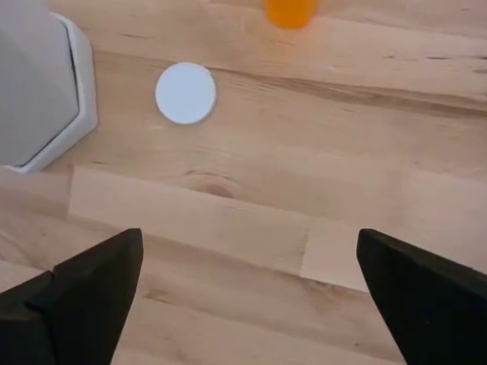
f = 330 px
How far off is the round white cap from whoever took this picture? 24.5 cm from the camera.
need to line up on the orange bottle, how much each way Move 3.5 cm to the right and 8.4 cm up to align with the orange bottle.
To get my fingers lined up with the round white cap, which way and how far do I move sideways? Probably 3.8 cm to the left.
